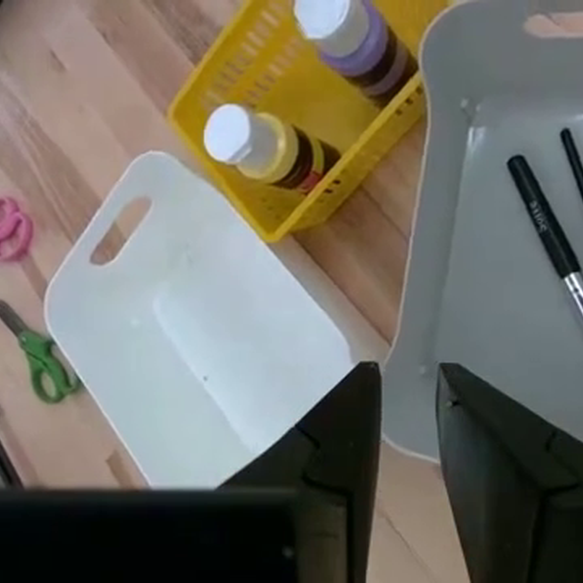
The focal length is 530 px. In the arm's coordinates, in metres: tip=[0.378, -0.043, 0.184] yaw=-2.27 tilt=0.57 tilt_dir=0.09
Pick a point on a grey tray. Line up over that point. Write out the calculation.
Grey tray: pixel (489, 326)
Going straight down, the gripper lands at: (526, 340)
Error right in the image ≈ -0.020 m
Error up in the image ≈ 0.008 m
Image right, in the arm's axes = (cos(yaw), sin(yaw)) = (cos(-2.27), sin(-2.27)) = (-0.644, -0.765)
Image up, in the arm's axes = (-sin(yaw), cos(yaw)) = (0.765, -0.644)
Move = error right × image right + error up × image up = -0.020 × (-0.644, -0.765) + 0.008 × (0.765, -0.644) = (0.019, 0.010) m
Target = tip + move = (0.378, -0.043) + (0.019, 0.010) = (0.397, -0.033) m
Distance to move = √(0.019² + 0.010²) = 0.021 m
Lined up to begin with (within 0.02 m)? 0.021 ≥ 0.02, so no
